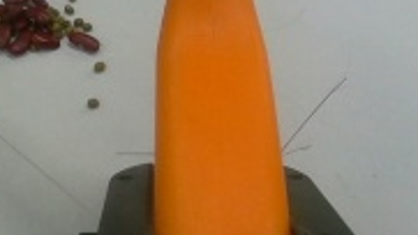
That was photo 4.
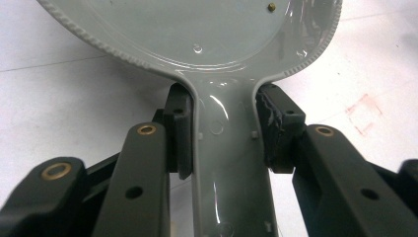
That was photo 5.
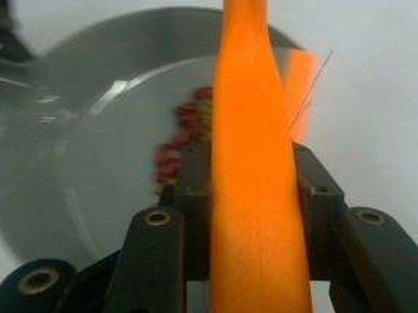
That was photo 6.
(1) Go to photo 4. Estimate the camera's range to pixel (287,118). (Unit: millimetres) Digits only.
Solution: 245
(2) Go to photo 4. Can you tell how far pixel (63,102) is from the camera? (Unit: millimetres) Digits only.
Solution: 231
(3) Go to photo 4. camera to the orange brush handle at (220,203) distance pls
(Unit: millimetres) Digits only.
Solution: 85
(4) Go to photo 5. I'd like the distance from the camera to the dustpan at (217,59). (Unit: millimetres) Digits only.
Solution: 117
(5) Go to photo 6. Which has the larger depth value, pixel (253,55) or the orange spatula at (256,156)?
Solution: pixel (253,55)
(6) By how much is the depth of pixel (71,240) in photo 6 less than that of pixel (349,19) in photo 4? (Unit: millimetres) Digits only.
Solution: 131
